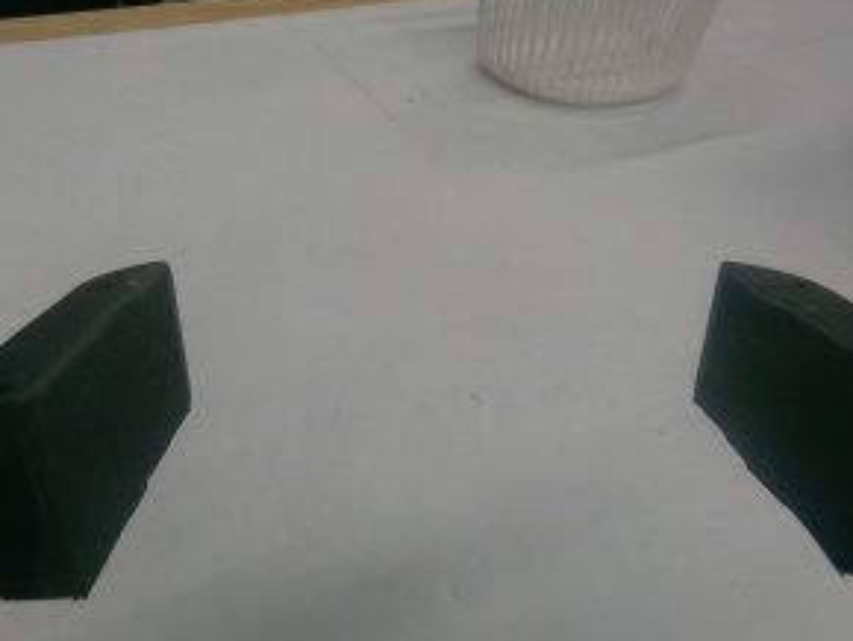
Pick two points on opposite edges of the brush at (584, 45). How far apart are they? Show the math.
Real span ≈ 12.0 cm
Edges: (477, 45), (698, 45)
Span in pixels = 698 - 477 = 221 px
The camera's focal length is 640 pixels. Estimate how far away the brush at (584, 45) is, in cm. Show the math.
Depth = focal length × real span / span in pixels = 640 × 12.0 / 221 = 34.8 cm
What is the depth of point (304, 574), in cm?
15.7
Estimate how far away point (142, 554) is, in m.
0.16
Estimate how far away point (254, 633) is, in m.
0.15
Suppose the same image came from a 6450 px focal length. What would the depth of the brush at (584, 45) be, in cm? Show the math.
Depth = focal length × real span / span in pixels = 6450 × 12.0 / 221 = 350.2 cm
